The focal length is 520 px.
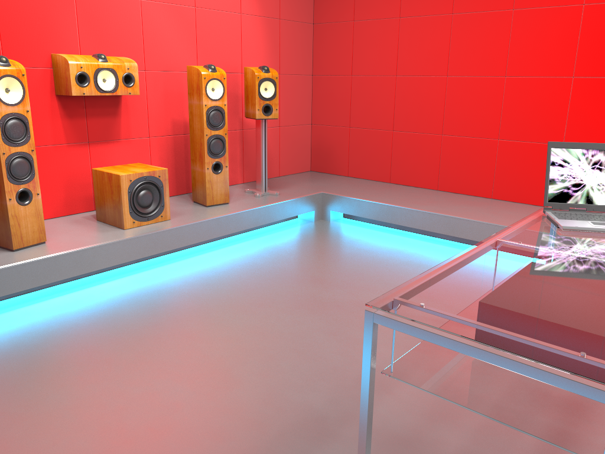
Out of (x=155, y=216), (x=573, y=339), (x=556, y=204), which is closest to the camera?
(x=573, y=339)

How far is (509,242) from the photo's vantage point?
1740 mm

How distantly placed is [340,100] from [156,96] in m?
1.94

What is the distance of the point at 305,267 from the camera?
3.49 meters

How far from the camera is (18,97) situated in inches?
111

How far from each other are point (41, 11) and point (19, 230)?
1.44m

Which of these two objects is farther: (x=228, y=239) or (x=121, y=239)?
(x=228, y=239)

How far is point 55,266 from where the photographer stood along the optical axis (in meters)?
2.90

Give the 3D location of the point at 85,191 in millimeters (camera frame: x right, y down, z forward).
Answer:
(-1564, -254, 3784)

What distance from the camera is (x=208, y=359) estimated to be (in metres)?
2.33

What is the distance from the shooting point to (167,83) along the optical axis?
4.14 metres

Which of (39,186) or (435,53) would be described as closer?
(39,186)

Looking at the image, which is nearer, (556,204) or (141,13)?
(556,204)

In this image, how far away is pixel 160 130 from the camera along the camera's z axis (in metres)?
4.17

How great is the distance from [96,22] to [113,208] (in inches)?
52.1

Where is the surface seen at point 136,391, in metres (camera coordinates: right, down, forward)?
(-0.66, 0.65, 2.08)

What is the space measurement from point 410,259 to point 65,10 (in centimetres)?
286

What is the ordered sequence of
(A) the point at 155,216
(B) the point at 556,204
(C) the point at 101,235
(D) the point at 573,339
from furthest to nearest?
1. (A) the point at 155,216
2. (C) the point at 101,235
3. (B) the point at 556,204
4. (D) the point at 573,339

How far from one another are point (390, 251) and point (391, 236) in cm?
40

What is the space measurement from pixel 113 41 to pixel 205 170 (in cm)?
111

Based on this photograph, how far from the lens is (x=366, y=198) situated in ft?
14.4

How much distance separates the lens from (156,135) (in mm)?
4149

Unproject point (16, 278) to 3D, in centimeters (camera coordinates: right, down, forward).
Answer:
(-150, 27, 275)
